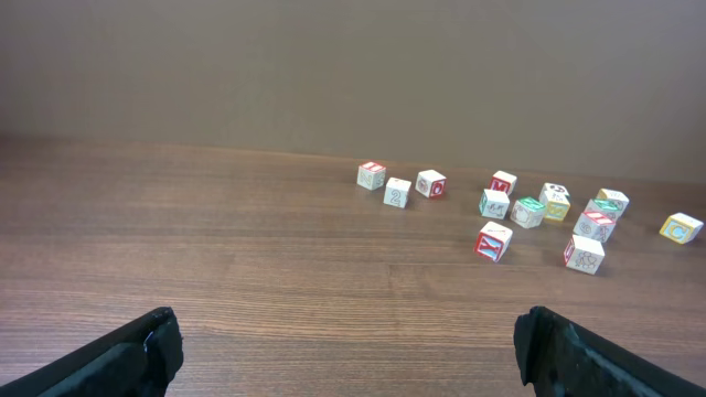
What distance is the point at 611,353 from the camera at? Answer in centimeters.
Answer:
6.8 centimeters
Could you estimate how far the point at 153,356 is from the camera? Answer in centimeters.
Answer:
8.4 centimeters
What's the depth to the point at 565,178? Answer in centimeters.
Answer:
64.8 centimeters
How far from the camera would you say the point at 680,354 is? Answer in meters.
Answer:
0.319 meters
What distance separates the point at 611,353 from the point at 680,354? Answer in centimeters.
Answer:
36.6 centimeters
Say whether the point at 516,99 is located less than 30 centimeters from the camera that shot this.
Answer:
No
